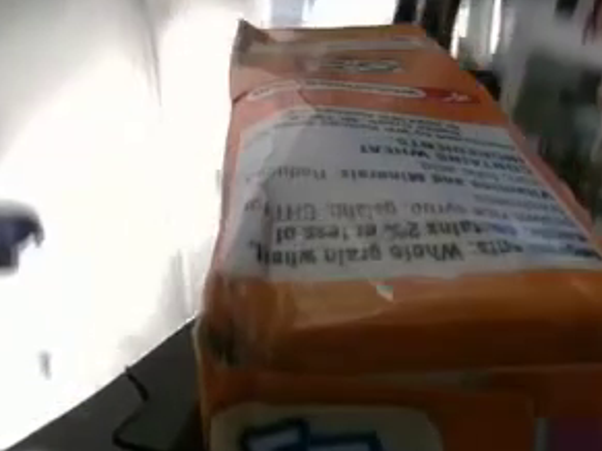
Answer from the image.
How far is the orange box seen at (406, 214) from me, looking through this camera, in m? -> About 0.067 metres.
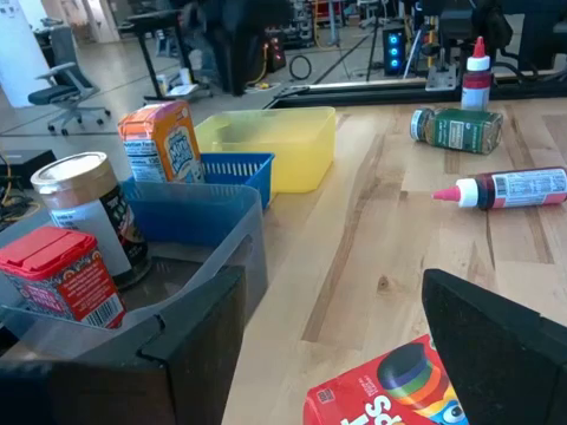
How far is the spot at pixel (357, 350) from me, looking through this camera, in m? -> About 0.272 metres.
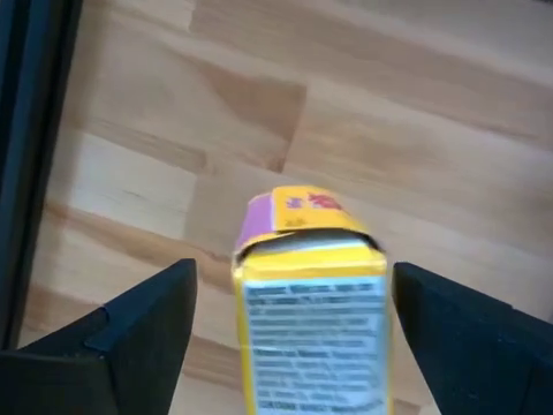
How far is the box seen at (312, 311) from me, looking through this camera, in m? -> About 0.089 metres.
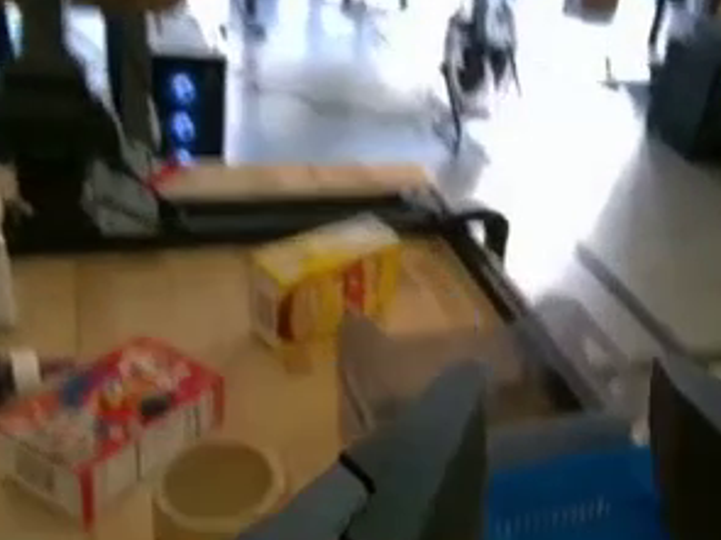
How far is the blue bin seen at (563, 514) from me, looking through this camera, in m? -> About 0.507 metres.
